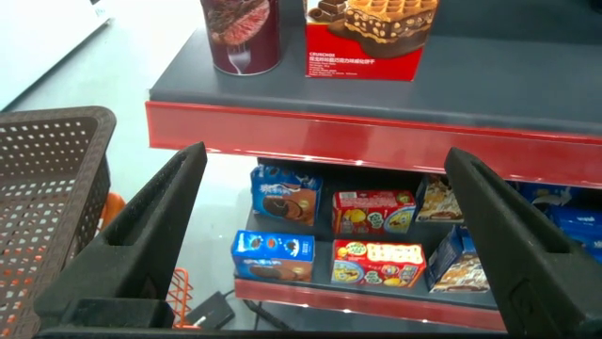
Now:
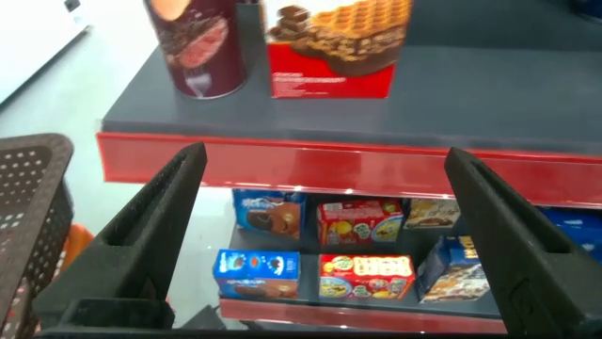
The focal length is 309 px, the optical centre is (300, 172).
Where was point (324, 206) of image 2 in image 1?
[340, 194]
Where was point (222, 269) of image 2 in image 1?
[240, 249]
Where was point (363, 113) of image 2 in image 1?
[390, 93]
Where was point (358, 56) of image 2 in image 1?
[389, 38]
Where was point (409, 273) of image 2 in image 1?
[421, 261]
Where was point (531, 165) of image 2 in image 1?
[548, 145]
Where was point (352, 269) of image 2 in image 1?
[365, 255]
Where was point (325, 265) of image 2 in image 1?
[340, 249]
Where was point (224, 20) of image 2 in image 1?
[268, 1]
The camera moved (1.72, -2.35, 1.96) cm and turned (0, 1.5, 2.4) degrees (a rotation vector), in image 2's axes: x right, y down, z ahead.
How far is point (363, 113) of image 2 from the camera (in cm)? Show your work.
Same point in image 1: (390, 93)
Lens distortion: small
Without the rotation = (390, 93) rotated by (0, -1.5, -2.4) degrees = (378, 90)
Disparity in y = 90 - 113 = -23 px
Pixels from centre = 90 - 172 = -82 px
Depth = (focal length × move down - pixels from centre × move ahead) / disparity = (309 × (-2.35) - (-82) × 1.96) / (-23) = (-726.15 - (-160.72)) / (-23) = -565.43 / (-23) = 24.6 cm
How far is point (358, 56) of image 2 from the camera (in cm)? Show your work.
Same point in image 1: (389, 38)
Lens distortion: small
Without the rotation = (389, 38) rotated by (0, -1.5, -2.4) degrees = (375, 36)
Disparity in y = 36 - 56 = -20 px
Pixels from centre = 36 - 172 = -136 px
Depth = (focal length × move down - pixels from centre × move ahead) / disparity = (309 × (-2.35) - (-136) × 1.96) / (-20) = (-726.15 - (-266.56)) / (-20) = -459.59 / (-20) = 23.0 cm
